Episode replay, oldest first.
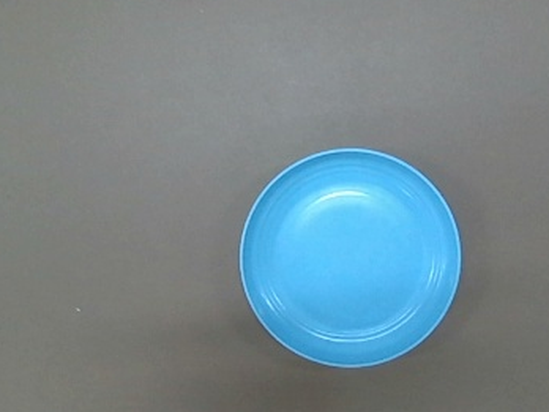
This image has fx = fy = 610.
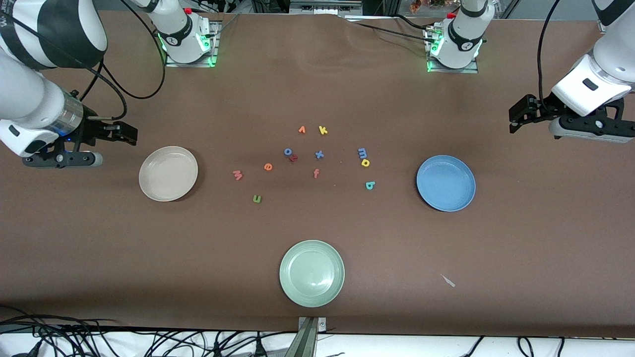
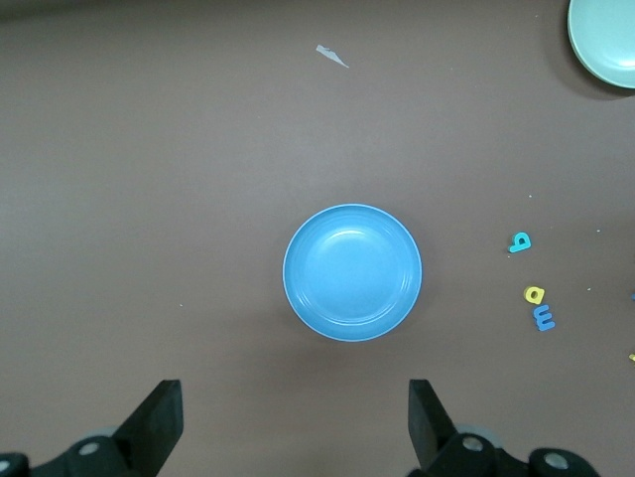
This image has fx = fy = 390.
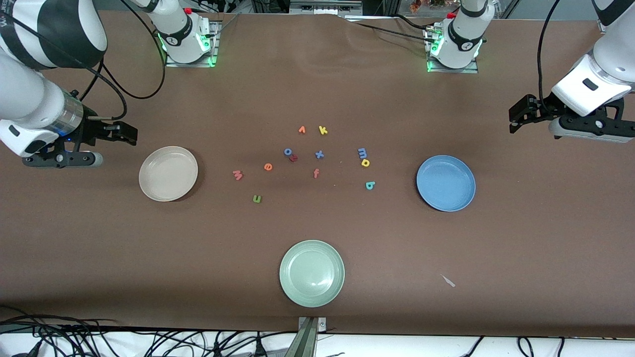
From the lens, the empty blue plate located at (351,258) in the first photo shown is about 56 cm away.
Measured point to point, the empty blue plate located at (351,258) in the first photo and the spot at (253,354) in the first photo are 13 cm apart.
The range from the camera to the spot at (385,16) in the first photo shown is 55 cm.
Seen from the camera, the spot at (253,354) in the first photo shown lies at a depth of 58 cm.
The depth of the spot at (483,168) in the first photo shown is 56 cm.
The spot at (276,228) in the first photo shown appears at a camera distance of 56 cm.
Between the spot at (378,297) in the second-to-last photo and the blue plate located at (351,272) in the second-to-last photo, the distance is 5 cm.
